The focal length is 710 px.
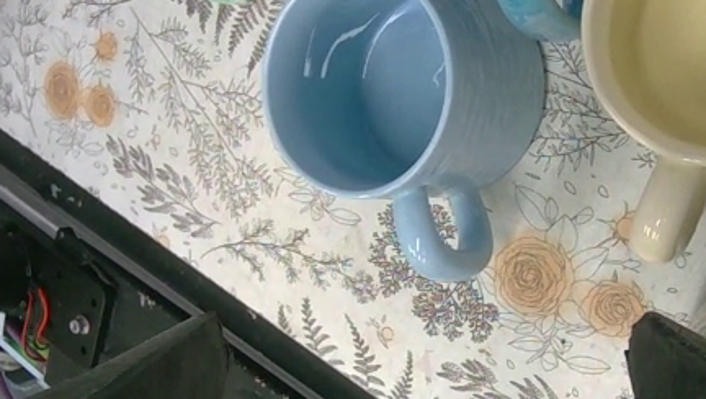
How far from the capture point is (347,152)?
1.081 ft

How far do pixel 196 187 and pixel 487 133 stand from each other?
22.7 centimetres

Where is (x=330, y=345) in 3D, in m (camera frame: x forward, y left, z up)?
(0.407, 0.012, -0.084)

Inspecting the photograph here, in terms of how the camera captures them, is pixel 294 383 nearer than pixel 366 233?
No

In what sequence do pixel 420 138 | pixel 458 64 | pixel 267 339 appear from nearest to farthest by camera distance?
1. pixel 458 64
2. pixel 420 138
3. pixel 267 339

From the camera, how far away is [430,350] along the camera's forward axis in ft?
1.211

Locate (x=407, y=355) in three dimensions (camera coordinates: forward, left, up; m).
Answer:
(0.377, -0.030, -0.084)

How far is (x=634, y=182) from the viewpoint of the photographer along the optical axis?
0.302 meters

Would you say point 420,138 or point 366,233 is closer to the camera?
point 420,138

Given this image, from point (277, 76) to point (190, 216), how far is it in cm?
18.0

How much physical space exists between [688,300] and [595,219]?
54 millimetres

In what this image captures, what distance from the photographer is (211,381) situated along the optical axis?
0.460 feet

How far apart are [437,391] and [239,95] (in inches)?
8.05

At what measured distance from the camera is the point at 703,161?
0.687ft

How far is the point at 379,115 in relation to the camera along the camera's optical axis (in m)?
0.363

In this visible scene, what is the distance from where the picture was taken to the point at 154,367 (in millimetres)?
113

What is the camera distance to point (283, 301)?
1.390ft

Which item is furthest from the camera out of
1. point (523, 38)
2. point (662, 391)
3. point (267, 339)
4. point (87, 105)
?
point (87, 105)

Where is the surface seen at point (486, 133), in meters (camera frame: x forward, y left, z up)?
(0.285, -0.054, 0.027)

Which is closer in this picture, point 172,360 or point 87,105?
point 172,360

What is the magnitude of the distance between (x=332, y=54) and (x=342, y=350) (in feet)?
0.551

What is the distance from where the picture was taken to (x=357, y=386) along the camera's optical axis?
411 millimetres

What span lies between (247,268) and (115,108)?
0.482ft
